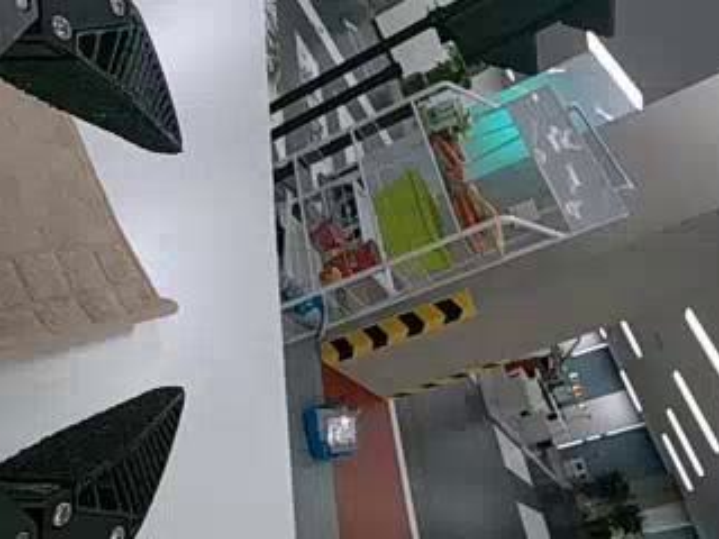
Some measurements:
depth separation point (623, 140) to point (423, 499): 0.8 meters
the towel seen at (48, 245) camera distance: 0.3 meters
which farther point (540, 425) or point (358, 84): Point (540, 425)
d(point (423, 499), the towel seen at (48, 245)): 3.2 meters
point (70, 122) observed depth: 0.3 meters
point (686, 115) z-depth: 2.1 meters
lens-to-point (365, 349) distance: 2.4 meters
